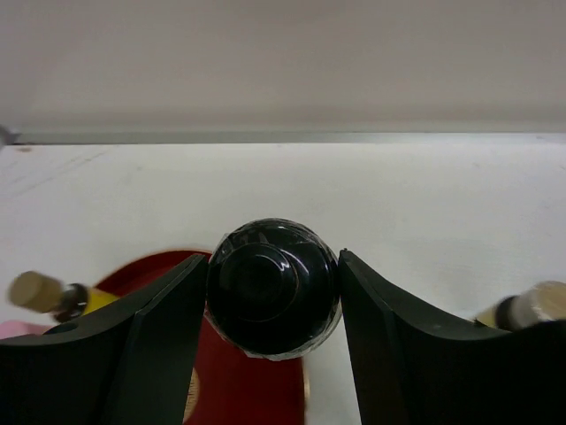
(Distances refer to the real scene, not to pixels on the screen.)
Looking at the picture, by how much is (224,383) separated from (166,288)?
0.946ft

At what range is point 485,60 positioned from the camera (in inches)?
13.69

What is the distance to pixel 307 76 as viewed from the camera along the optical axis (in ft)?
1.34

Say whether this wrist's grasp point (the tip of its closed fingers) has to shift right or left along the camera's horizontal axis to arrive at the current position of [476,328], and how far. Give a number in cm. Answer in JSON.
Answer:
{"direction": "right", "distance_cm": 4.2}

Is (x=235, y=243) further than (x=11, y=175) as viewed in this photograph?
No

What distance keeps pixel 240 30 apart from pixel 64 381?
0.38 m

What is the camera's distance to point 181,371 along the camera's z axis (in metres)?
0.11

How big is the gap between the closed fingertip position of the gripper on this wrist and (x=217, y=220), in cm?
30.7

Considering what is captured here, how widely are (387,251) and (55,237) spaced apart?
45.2 cm

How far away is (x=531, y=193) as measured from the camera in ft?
1.25

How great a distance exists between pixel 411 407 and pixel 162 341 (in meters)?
0.06

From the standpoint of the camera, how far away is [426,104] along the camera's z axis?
412 millimetres

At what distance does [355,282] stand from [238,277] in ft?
0.14

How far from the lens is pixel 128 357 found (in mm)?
71

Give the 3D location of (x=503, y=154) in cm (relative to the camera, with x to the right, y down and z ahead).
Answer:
(26.1, -7.3, 41.0)

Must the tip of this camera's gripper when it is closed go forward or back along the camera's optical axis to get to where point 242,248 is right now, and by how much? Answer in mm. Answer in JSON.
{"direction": "back", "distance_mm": 21}

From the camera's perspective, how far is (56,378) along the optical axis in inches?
2.03

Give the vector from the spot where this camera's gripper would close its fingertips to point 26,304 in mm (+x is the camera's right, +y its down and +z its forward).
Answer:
(-193, 49, 114)

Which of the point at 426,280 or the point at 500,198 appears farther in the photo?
the point at 500,198

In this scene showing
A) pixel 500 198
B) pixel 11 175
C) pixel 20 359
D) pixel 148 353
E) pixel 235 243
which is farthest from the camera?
pixel 11 175

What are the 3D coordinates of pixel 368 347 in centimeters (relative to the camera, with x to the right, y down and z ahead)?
(2.3, 3.6, 9.4)

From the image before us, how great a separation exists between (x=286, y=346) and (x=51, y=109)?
24.35 inches

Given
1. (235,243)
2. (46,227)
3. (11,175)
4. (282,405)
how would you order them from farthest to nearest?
(11,175) > (46,227) > (282,405) > (235,243)

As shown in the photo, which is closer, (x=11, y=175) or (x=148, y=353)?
(x=148, y=353)

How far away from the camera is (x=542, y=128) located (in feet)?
1.36

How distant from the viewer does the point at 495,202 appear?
38.3cm

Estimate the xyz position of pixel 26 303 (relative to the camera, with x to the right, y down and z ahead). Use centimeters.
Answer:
(-19.7, 6.7, 26.3)
